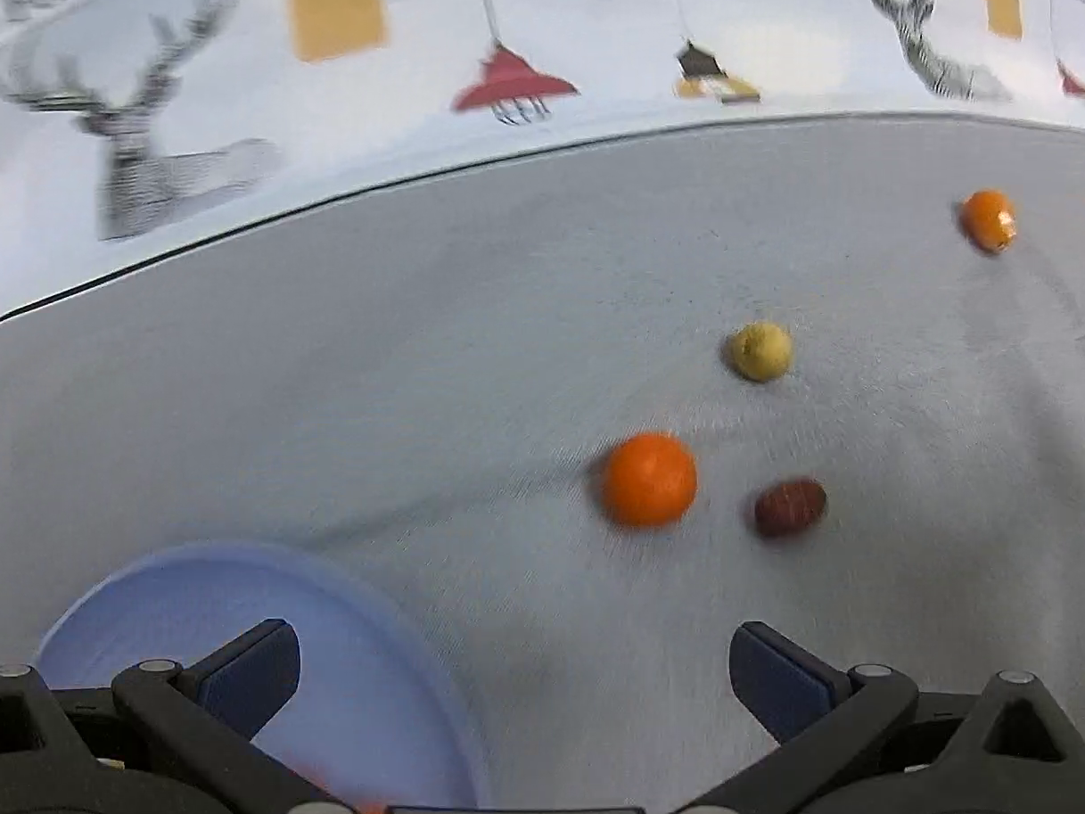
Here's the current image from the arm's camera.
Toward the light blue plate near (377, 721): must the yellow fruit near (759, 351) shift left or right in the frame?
Left.
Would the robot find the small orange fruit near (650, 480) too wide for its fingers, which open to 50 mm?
No.
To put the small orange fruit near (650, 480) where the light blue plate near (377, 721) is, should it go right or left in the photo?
Left.
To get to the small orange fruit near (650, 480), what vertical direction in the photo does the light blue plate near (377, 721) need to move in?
Up.
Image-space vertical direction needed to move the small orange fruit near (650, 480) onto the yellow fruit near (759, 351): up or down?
Up.
